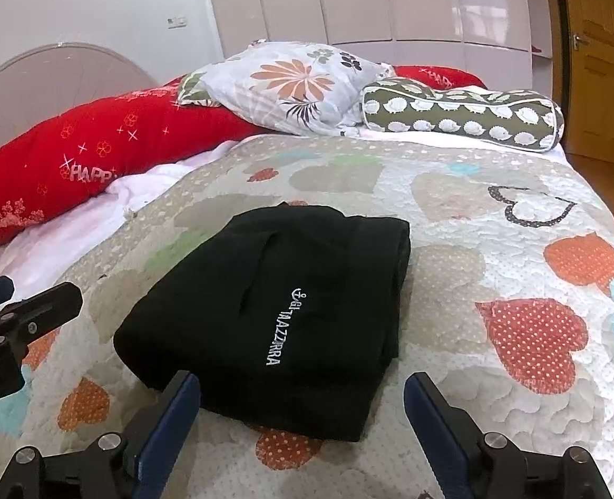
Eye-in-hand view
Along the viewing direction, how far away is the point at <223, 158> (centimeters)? 63.4 cm.
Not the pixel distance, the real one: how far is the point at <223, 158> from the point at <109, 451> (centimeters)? 63.3 cm.
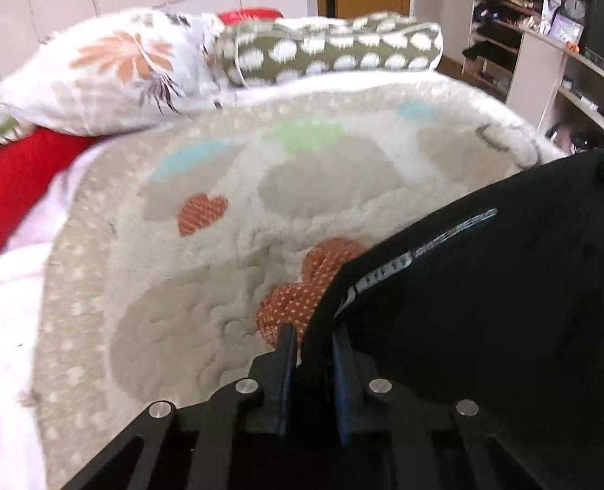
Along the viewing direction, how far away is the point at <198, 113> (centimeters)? 37.0 cm.
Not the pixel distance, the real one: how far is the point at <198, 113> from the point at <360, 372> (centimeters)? 40.8 cm.
